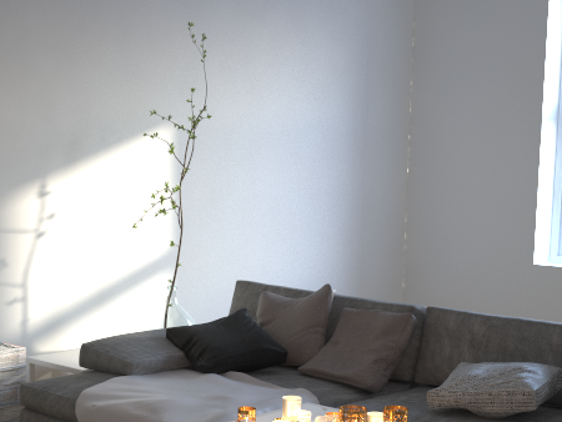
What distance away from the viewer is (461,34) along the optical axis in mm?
7178

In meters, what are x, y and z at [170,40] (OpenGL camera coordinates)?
(-0.57, 0.87, -5.77)

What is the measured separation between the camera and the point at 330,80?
6.79 m

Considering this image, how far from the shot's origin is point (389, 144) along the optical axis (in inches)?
287

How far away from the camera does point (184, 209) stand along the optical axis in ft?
19.4

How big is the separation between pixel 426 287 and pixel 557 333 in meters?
3.06

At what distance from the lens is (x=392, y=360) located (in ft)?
15.1

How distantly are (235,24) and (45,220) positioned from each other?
1.64 meters

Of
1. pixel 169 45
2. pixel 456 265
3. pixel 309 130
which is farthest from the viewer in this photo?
pixel 456 265

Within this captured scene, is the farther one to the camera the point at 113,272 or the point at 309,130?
the point at 309,130

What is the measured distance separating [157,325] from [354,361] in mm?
1168

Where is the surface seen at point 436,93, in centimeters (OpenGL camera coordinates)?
(98, 74, -730)

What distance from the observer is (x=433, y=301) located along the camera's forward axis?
7.35 meters

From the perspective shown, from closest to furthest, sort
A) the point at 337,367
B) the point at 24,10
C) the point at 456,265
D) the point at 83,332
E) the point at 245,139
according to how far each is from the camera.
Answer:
the point at 337,367 < the point at 24,10 < the point at 83,332 < the point at 245,139 < the point at 456,265

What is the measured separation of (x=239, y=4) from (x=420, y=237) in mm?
2138

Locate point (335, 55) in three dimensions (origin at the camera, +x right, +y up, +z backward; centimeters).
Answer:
(32, 92, -681)

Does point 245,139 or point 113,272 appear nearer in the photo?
point 113,272

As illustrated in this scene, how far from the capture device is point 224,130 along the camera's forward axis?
6.11 m

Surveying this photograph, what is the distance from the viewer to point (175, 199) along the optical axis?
230 inches

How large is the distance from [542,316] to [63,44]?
3.38 meters

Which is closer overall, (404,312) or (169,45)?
(404,312)

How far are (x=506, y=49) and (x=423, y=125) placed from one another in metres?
0.72

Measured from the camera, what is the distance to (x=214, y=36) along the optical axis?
19.7 feet
